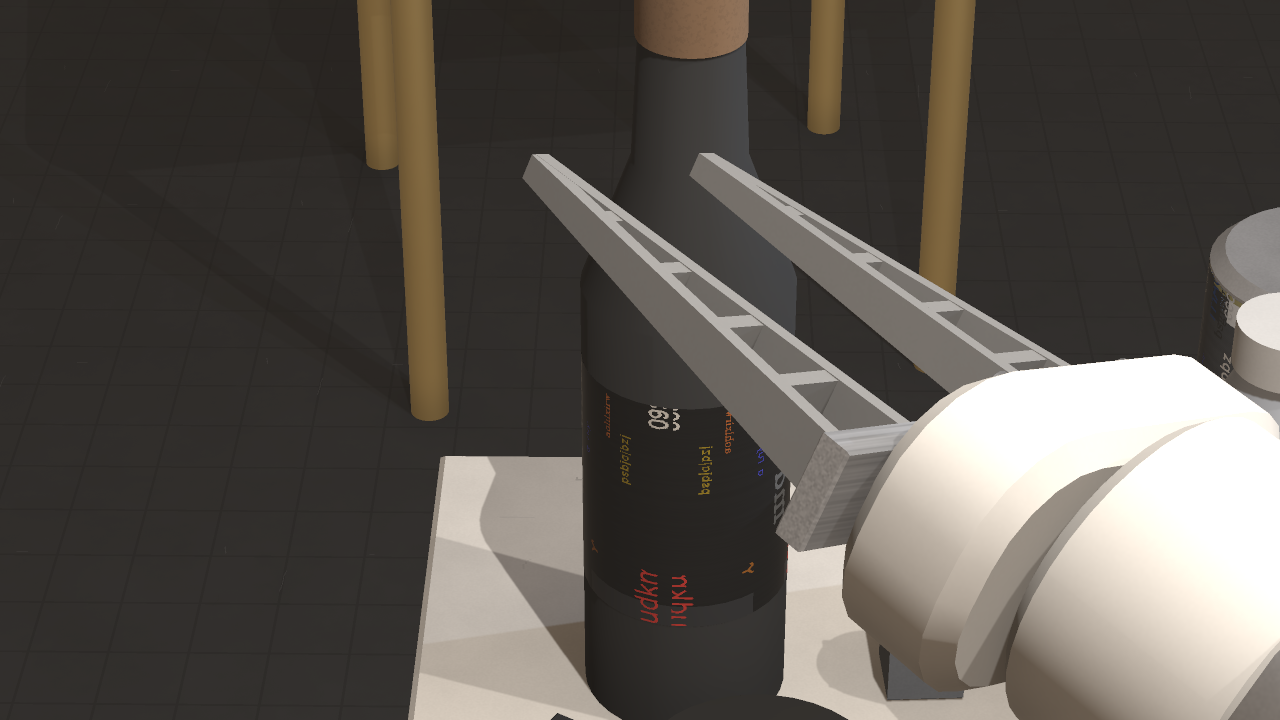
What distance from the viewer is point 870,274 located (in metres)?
0.513

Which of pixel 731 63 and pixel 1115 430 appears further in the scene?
pixel 731 63

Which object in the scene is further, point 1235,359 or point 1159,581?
point 1235,359

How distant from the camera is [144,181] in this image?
244.8 cm

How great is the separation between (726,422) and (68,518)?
131.8cm

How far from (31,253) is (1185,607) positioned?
2.015 metres

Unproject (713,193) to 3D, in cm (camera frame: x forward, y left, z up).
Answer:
(53.6, -1.3, 3.0)

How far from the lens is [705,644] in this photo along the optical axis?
2.769 ft

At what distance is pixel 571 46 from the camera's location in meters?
2.655

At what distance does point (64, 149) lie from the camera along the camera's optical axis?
2494mm

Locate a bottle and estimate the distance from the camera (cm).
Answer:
(660, 426), 80.3 cm

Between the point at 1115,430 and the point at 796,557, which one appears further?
the point at 796,557

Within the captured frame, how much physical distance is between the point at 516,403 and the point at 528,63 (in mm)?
546

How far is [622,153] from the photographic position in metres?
2.488

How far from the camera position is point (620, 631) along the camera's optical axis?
85.0 centimetres

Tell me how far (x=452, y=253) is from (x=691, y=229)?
5.183 feet

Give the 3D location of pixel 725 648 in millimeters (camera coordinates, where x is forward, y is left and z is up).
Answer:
(847, -25, -83)

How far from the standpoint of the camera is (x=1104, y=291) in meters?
2.301
